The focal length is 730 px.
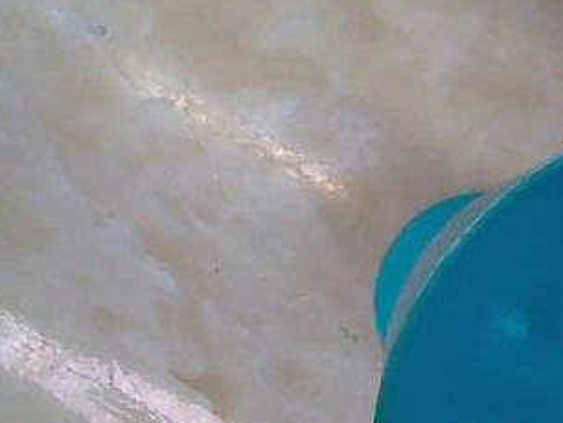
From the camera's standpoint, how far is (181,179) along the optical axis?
10.11 inches

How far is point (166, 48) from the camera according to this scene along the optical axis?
25.7 cm

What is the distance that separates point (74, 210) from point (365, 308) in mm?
106

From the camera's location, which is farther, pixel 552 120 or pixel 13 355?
pixel 13 355

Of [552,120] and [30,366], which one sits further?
[30,366]

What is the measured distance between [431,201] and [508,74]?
0.171 ft

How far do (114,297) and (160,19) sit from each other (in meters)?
0.10

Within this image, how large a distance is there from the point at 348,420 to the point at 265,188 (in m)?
0.09

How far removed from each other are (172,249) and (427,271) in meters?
0.18

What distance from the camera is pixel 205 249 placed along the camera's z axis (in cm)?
25.6

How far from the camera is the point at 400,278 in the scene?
0.812ft

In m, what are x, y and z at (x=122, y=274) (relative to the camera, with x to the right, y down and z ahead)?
(-0.054, 0.022, 0.259)

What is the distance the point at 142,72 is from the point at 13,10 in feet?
0.17

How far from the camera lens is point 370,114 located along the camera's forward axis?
9.82 inches

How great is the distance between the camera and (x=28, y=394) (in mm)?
263

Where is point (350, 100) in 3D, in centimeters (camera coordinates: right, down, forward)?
(2.4, -3.9, 25.0)

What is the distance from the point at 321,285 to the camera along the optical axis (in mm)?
251

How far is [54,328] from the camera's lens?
26.2 centimetres

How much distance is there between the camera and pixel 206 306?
25.6 cm

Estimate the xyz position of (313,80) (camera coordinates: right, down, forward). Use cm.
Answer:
(1.2, -4.6, 25.2)
